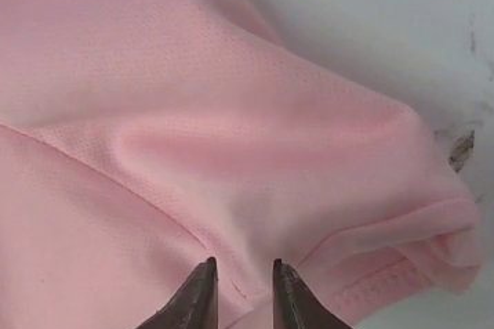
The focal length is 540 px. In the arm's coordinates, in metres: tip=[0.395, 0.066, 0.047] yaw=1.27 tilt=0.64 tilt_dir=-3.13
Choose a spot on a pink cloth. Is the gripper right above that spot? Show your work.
Pink cloth: at (58, 114)
Where the gripper would land: (258, 257)
Offset right in the image ≈ -0.063 m
Offset up in the image ≈ 0.043 m
Image right, in the arm's axes = (cos(yaw), sin(yaw)) = (cos(1.27), sin(1.27)) = (0.296, 0.955)
Image up, in the arm's axes = (-sin(yaw), cos(yaw)) = (-0.955, 0.296)
Move = offset right × image right + offset up × image up = -0.063 × (0.296, 0.955) + 0.043 × (-0.955, 0.296) = (-0.060, -0.047) m
Target = tip + move = (0.395, 0.066) + (-0.060, -0.047) = (0.335, 0.019) m
Length of the move = √((-0.060)² + (-0.047)²) = 0.076 m
Lined up (within 0.02 m)? 0.076 ≥ 0.02, so no
